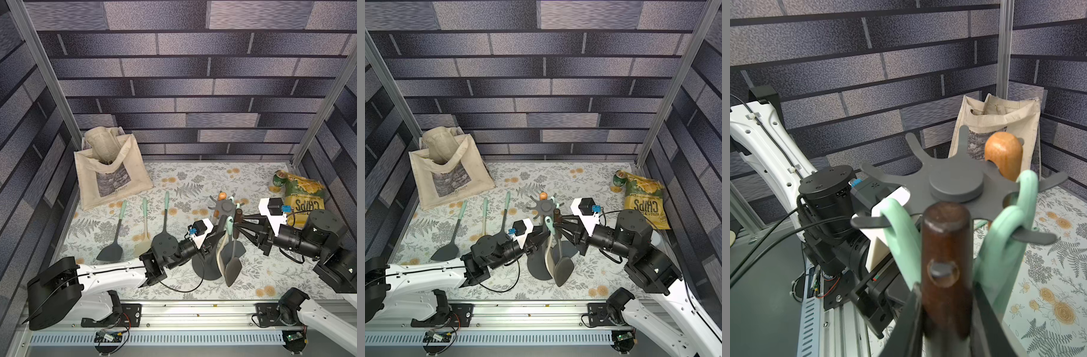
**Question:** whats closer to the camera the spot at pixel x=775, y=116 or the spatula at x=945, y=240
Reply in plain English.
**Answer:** From the camera's viewpoint, the closer of the spot at pixel x=775, y=116 and the spatula at x=945, y=240 is the spatula at x=945, y=240.

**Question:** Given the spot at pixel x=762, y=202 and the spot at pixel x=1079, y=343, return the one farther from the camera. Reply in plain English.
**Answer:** Ranking the spot at pixel x=762, y=202 and the spot at pixel x=1079, y=343 by depth, the farther comes out as the spot at pixel x=762, y=202.

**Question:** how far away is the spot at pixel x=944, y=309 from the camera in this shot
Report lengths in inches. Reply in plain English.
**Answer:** The spot at pixel x=944, y=309 appears at a camera distance of 2.9in.

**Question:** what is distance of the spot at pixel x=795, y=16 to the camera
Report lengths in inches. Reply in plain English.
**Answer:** The distance from the camera to the spot at pixel x=795, y=16 comes out to 22.1in.

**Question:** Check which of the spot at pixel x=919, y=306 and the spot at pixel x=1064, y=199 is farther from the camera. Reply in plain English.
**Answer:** Measured from the camera, the farther of the spot at pixel x=919, y=306 and the spot at pixel x=1064, y=199 is the spot at pixel x=1064, y=199.

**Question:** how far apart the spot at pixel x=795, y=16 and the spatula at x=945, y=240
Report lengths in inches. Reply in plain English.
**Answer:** The distance separating the spot at pixel x=795, y=16 and the spatula at x=945, y=240 is roughly 27.4in.

